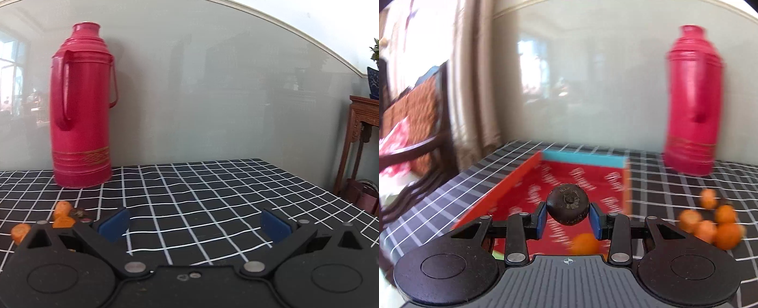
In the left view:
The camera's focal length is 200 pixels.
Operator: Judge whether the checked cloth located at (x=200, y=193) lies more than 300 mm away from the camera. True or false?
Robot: True
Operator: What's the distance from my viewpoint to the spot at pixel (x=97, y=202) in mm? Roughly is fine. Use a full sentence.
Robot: Along the camera's viewing axis, the spot at pixel (x=97, y=202) is 329 mm out.
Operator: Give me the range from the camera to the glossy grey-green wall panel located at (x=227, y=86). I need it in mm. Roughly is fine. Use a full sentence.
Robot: The range from the camera to the glossy grey-green wall panel located at (x=227, y=86) is 597 mm.
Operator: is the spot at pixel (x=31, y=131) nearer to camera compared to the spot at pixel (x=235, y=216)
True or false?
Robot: False
